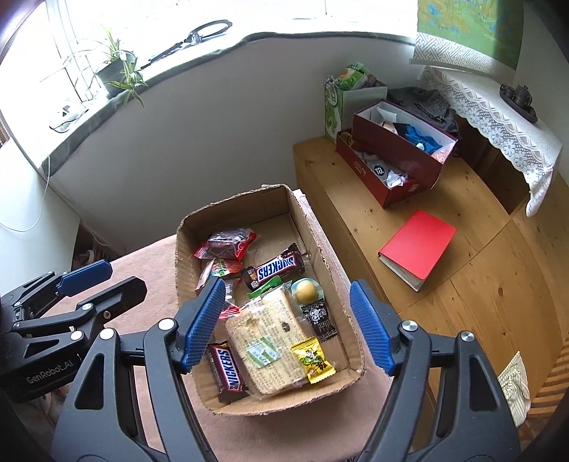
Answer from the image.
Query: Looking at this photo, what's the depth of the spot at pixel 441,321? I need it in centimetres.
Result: The depth at the spot at pixel 441,321 is 42 cm.
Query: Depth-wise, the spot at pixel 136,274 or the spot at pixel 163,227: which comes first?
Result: Between the spot at pixel 136,274 and the spot at pixel 163,227, the one that comes first in depth is the spot at pixel 136,274.
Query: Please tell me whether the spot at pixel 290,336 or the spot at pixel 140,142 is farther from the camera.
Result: Comparing the spot at pixel 140,142 and the spot at pixel 290,336, the more distant object is the spot at pixel 140,142.
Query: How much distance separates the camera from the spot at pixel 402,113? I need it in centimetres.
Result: The camera is separated from the spot at pixel 402,113 by 59 cm.
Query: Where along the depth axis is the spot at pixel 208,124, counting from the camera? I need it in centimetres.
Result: The estimated depth of the spot at pixel 208,124 from the camera is 63 cm.
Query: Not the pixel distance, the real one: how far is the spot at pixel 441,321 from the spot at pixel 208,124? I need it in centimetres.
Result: Measured point to point, the spot at pixel 441,321 and the spot at pixel 208,124 are 89 cm apart.
